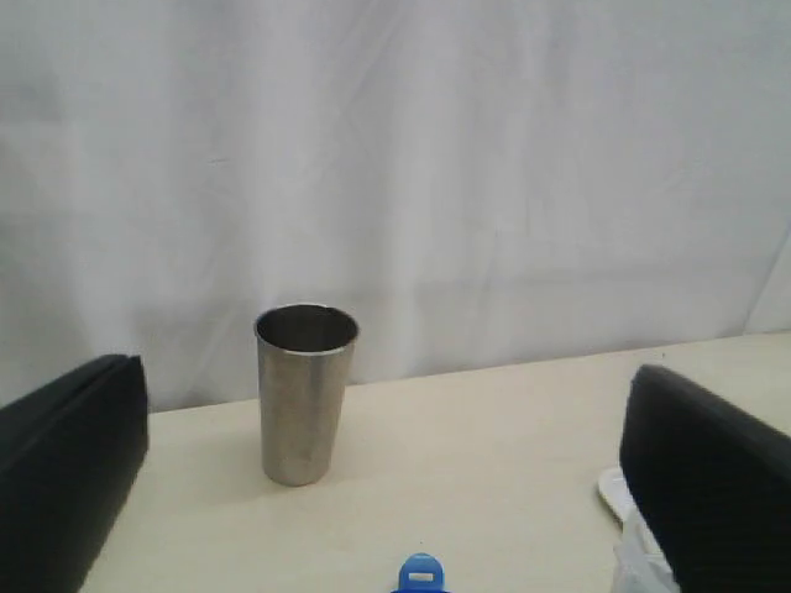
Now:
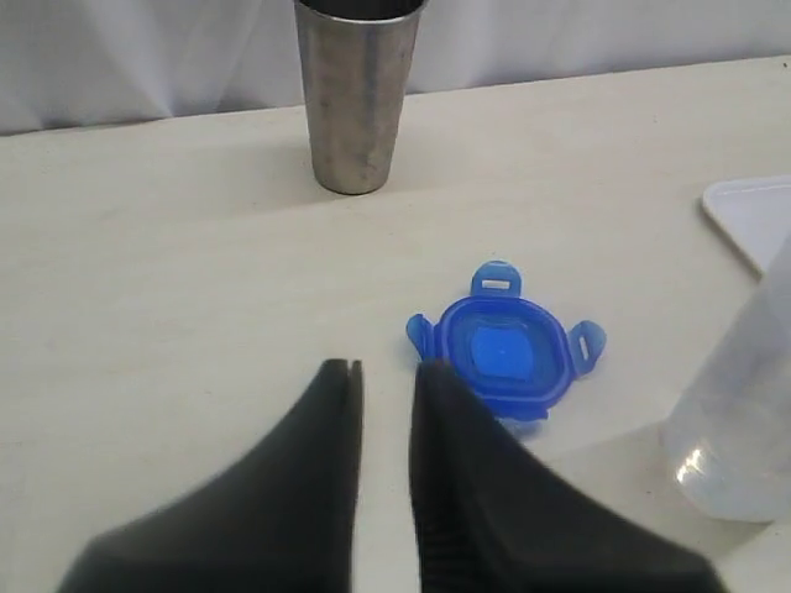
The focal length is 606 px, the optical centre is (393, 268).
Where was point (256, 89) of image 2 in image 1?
[219, 387]
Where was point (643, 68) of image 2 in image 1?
[547, 359]
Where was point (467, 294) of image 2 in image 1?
[396, 587]
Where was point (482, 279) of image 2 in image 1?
[409, 572]
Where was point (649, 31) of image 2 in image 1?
[547, 331]
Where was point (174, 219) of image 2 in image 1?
[133, 516]
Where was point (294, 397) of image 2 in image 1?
out of view
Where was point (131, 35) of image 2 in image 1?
[118, 350]
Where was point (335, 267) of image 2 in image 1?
[277, 562]
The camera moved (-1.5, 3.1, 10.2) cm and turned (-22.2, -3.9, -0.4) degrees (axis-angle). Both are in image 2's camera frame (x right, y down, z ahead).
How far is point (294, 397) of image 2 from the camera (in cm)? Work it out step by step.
In image 1: out of view, so can't triangulate
Depth by eye: about 35.0 cm
